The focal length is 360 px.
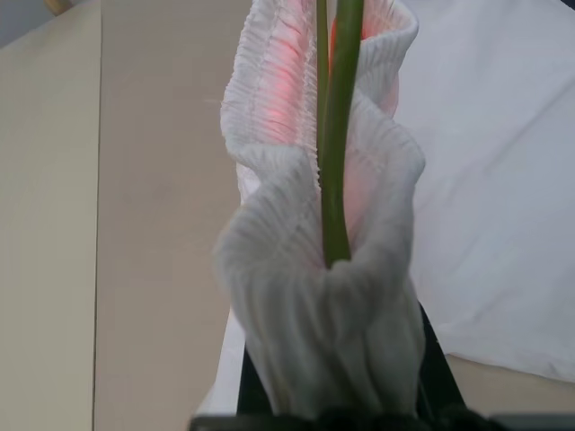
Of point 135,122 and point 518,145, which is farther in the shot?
point 135,122

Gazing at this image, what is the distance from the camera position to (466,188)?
0.646 feet

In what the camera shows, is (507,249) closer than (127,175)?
Yes

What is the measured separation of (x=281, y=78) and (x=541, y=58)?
19.6cm

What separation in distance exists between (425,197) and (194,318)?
157 mm

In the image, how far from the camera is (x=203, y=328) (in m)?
0.217

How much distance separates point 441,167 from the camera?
0.207m

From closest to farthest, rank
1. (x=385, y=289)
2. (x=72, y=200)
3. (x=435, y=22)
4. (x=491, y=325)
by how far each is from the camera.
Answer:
1. (x=385, y=289)
2. (x=491, y=325)
3. (x=435, y=22)
4. (x=72, y=200)

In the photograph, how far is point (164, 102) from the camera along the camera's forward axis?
35.5 cm

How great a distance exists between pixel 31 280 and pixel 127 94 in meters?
0.212

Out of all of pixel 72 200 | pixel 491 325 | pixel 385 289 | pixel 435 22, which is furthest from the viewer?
pixel 72 200

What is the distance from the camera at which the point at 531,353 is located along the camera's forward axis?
15.3cm

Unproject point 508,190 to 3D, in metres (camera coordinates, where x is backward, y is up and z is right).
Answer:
(-0.189, 0.013, 0.119)

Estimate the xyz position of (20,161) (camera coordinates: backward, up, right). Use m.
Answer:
(-0.404, 0.062, -0.303)

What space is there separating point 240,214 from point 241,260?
11 millimetres

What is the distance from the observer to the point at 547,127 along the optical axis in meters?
0.197

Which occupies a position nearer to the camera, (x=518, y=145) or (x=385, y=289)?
(x=385, y=289)

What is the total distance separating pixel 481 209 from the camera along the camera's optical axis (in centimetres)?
18.8

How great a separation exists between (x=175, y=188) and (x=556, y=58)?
267mm

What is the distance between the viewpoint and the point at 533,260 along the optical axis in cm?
16.9

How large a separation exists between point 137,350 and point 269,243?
193mm

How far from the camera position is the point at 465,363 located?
6.37 inches

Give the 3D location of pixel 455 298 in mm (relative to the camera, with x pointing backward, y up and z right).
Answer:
(-171, -40, 82)
